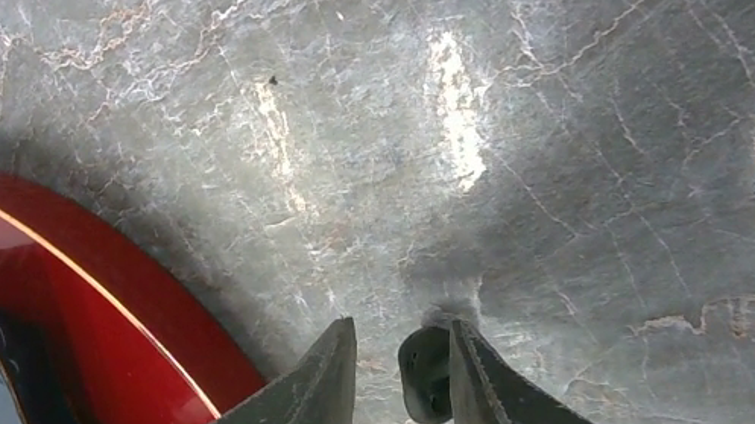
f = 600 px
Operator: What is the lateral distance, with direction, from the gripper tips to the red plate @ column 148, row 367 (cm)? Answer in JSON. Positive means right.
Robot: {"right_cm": -10.0}
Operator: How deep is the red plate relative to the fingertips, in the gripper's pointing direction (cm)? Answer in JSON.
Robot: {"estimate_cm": 3.4}
